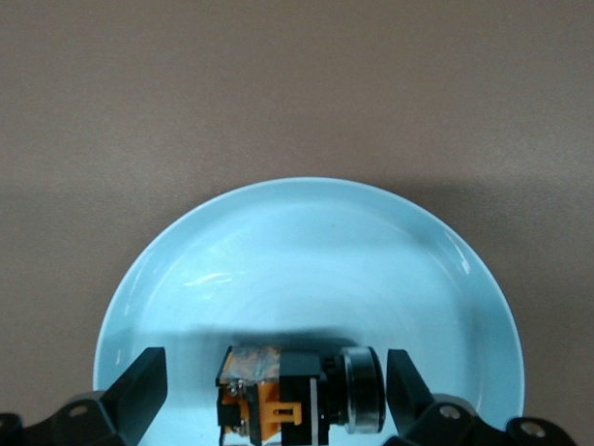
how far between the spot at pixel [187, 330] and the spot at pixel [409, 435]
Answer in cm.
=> 11.5 cm
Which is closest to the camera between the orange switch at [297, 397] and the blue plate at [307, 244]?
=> the orange switch
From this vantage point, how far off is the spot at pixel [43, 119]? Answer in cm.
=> 17.2 cm
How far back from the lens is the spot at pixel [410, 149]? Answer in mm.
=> 173 mm
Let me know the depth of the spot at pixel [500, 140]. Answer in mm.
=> 173 mm
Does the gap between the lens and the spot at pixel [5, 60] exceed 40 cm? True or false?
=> false
